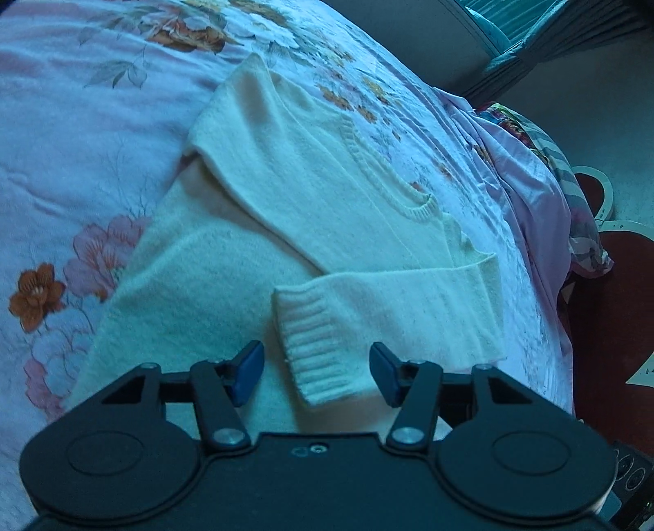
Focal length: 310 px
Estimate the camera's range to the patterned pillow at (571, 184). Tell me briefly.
743mm, roughly.
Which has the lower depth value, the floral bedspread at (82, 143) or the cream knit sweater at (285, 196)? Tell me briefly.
Looks like the floral bedspread.
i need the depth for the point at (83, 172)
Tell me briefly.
130mm from the camera.
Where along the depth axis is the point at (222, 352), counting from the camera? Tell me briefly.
Roughly 144mm.
